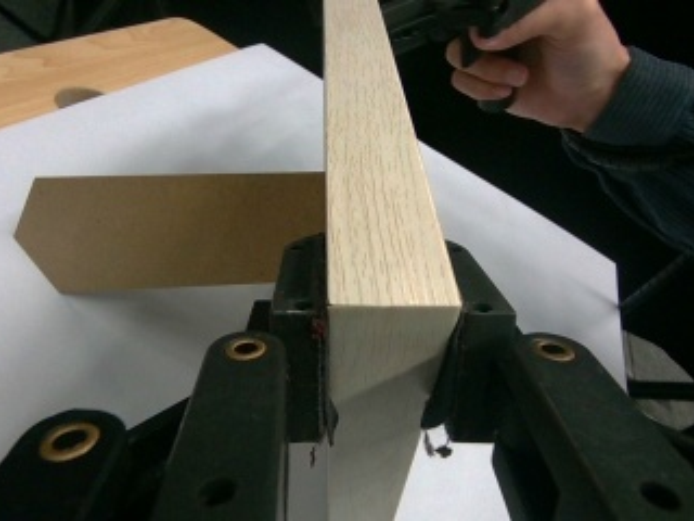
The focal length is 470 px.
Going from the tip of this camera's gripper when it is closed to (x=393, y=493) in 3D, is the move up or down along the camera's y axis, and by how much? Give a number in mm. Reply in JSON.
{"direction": "down", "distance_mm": 46}

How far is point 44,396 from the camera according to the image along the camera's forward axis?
20.9 cm

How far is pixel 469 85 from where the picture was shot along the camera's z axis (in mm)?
304

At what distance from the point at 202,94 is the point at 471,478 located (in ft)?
1.278

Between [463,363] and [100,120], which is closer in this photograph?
[463,363]

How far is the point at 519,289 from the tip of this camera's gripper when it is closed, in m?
0.360

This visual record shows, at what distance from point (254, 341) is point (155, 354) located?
0.647 ft

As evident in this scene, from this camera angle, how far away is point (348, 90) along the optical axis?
140 mm

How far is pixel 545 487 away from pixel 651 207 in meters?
0.330

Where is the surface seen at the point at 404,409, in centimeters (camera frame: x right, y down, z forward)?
(1.1, 2.8, 8.8)

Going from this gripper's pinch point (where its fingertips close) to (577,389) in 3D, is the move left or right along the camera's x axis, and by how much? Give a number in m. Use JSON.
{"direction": "right", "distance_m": 0.026}

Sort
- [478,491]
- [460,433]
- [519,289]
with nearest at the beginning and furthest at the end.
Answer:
[460,433]
[478,491]
[519,289]

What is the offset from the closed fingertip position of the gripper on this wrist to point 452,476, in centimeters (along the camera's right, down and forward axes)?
(5.6, 11.7, 16.0)

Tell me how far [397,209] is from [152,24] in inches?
22.40

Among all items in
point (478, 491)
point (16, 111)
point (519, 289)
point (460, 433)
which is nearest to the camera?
point (460, 433)

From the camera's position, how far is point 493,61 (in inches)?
11.22

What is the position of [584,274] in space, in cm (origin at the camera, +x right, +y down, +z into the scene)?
(25.4, 1.5, 51.5)

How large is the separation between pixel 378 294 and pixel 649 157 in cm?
30.9

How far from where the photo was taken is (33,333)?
0.741 feet

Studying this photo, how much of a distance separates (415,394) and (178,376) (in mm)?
192

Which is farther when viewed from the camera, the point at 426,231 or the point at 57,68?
the point at 57,68

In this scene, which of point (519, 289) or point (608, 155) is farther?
point (519, 289)

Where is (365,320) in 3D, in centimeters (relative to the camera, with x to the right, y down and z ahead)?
(0.3, 0.9, 7.3)

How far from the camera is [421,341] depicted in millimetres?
77

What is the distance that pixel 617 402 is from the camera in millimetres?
62

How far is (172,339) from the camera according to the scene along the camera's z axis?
25.6 cm

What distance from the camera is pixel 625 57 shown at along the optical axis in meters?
0.291
